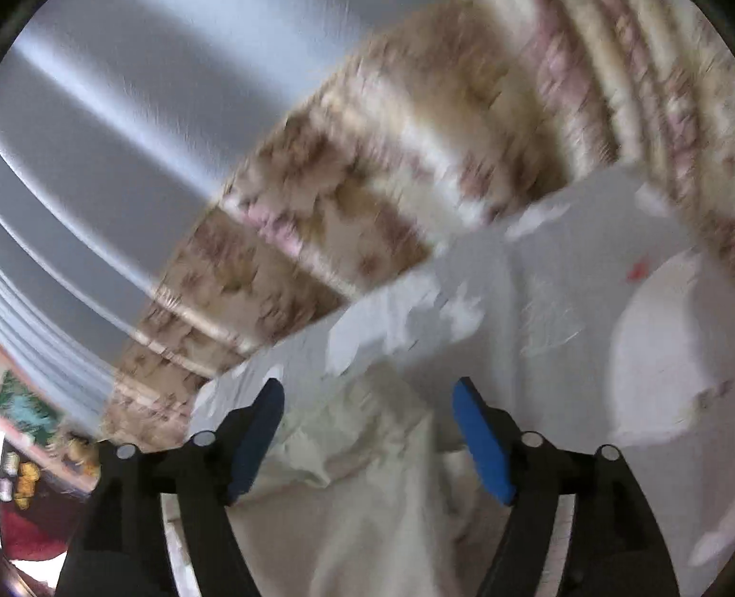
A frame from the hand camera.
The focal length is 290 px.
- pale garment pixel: (366,489)
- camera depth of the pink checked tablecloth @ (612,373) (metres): Pink checked tablecloth not found
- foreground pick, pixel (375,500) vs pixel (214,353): pixel (375,500)
